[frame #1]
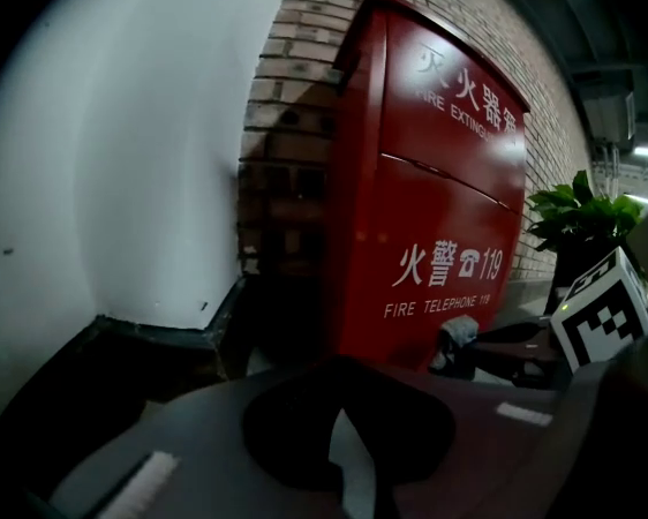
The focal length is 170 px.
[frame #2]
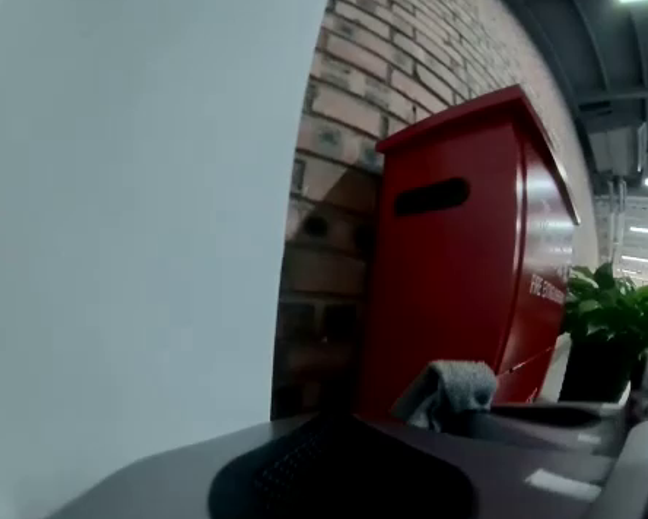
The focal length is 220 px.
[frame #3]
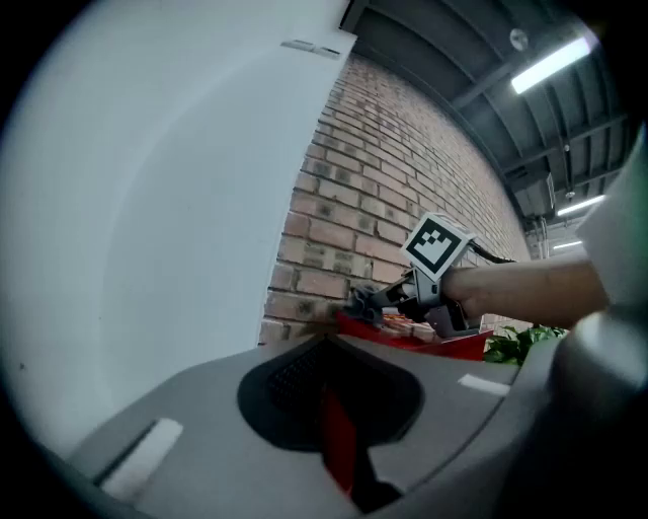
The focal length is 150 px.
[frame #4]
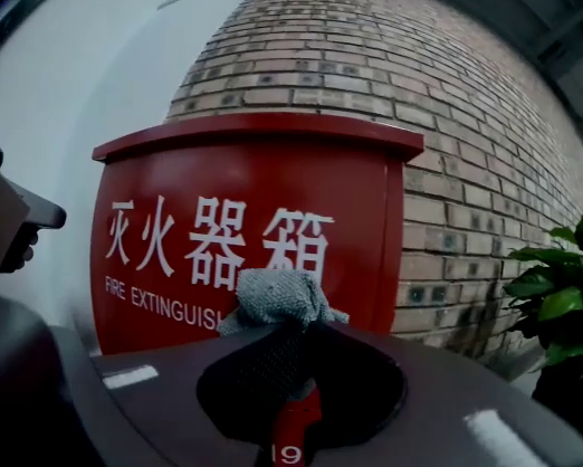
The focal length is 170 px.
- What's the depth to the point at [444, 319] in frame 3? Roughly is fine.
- 7 inches
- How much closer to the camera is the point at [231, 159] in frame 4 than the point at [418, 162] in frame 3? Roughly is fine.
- 17 inches
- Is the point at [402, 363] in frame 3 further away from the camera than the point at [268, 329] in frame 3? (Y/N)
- N
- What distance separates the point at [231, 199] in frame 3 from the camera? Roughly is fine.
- 11 inches
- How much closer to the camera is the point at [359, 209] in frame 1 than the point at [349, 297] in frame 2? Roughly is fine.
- 6 inches
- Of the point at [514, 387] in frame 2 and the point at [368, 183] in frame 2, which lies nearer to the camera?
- The point at [514, 387] in frame 2
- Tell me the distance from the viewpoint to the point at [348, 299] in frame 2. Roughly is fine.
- 12 inches
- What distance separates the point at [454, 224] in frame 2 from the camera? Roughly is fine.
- 7 inches
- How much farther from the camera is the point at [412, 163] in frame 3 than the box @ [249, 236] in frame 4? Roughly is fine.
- 16 inches
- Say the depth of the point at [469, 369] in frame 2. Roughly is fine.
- 4 inches
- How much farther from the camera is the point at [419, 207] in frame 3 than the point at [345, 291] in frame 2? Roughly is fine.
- 7 inches
